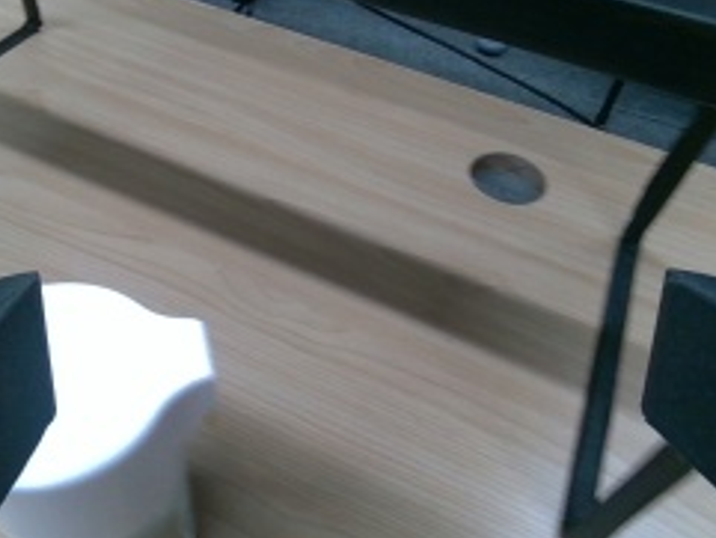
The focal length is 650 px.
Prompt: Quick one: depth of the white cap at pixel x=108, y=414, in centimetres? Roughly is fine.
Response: Approximately 15 cm.

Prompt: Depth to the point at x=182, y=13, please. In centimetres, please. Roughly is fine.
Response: Approximately 50 cm.

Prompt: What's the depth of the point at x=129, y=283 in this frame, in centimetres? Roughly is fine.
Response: Approximately 32 cm.

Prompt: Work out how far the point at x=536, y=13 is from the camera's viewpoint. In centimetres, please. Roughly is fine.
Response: Approximately 13 cm.

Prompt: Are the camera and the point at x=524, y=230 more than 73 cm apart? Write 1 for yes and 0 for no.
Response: 0

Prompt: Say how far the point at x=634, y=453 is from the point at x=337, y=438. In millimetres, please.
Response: Approximately 131 mm.

